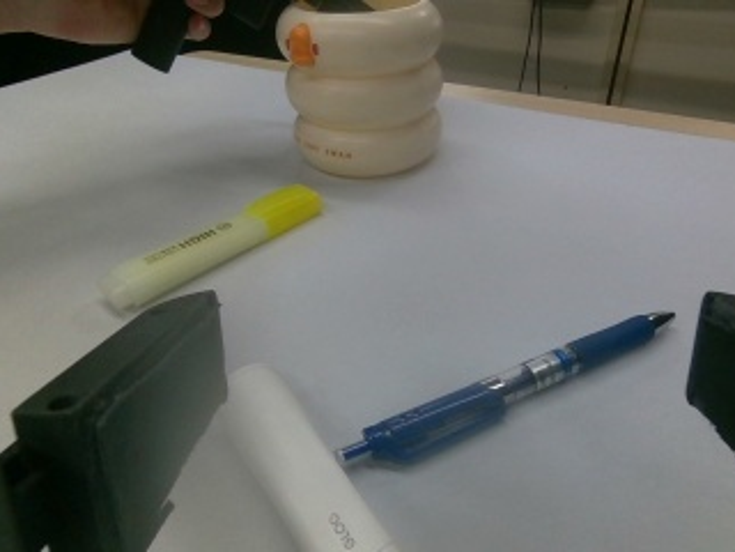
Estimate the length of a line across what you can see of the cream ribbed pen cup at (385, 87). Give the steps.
Physical size ≈ 9.5 cm
Edges: (287, 91), (441, 86)
Size in the image = √((441 − 287)² + (91 − 86)²) = 154 px
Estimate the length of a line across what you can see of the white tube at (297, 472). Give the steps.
Physical size ≈ 2.1 cm
Edges: (268, 493), (328, 452)
Size in the image = √((328 − 268)² + (493 − 452)²) = 73 px
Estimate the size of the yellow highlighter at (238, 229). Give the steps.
Physical size ≈ 11.8 cm
Edges: (107, 296), (312, 193)
Size in the image = √((312 − 107)² + (296 − 193)²) = 229 px
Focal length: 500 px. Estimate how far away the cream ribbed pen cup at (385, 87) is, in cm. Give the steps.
Depth = focal length × physical size ÷ size in the image = 500 × 9.5 ÷ 154 = 30.8 cm
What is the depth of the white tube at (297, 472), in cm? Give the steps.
Depth = focal length × physical size ÷ size in the image = 500 × 2.1 ÷ 73 = 14.4 cm
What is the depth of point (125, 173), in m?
0.343
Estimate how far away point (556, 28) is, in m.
1.378
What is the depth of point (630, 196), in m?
0.303
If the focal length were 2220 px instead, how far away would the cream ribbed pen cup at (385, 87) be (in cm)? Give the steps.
Depth = focal length × physical size ÷ size in the image = 2220 × 9.5 ÷ 154 = 136.9 cm
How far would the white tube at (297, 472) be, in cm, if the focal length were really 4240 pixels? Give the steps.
Depth = focal length × physical size ÷ size in the image = 4240 × 2.1 ÷ 73 = 122.0 cm
